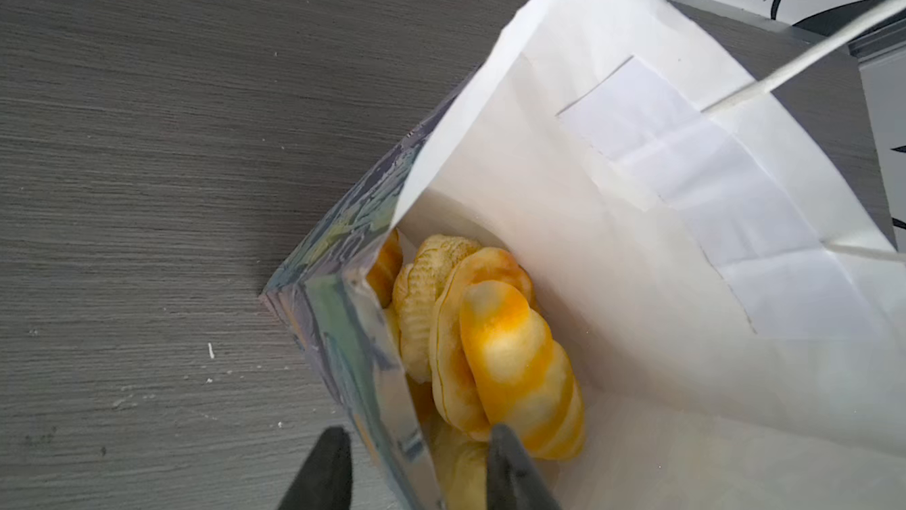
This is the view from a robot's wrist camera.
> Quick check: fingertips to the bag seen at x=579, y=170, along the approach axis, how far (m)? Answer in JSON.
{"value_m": 0.103}
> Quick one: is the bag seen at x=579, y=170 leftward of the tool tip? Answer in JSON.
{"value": false}
